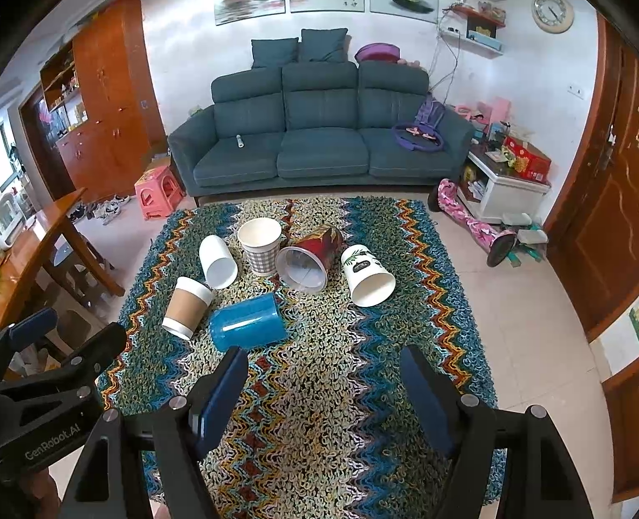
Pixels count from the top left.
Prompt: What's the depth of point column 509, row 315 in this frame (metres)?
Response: 1.056m.

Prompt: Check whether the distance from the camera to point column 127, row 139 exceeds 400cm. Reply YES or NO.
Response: NO.

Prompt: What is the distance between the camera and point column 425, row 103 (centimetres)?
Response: 164.7cm.

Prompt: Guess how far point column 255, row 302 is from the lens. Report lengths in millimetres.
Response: 338mm.

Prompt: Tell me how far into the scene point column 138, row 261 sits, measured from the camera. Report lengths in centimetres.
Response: 144.6cm.

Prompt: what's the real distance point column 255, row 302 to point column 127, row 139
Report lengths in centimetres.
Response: 246.5cm.

